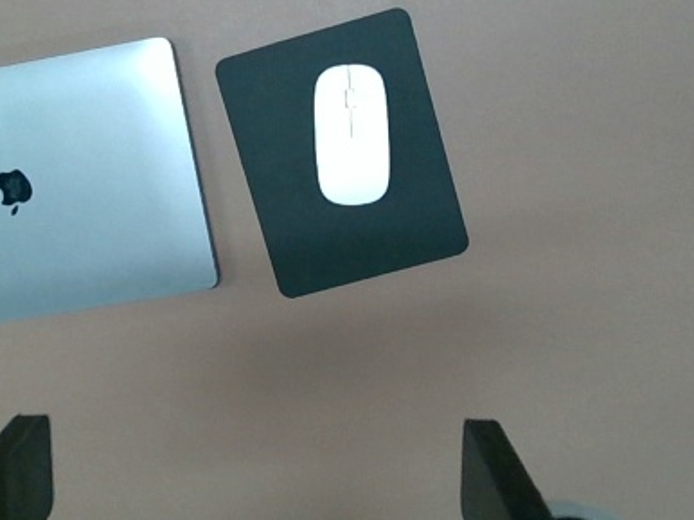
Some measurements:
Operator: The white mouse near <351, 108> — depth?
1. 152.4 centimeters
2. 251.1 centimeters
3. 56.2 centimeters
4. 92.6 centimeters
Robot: 3
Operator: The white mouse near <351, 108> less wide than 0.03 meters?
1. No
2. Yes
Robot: 1
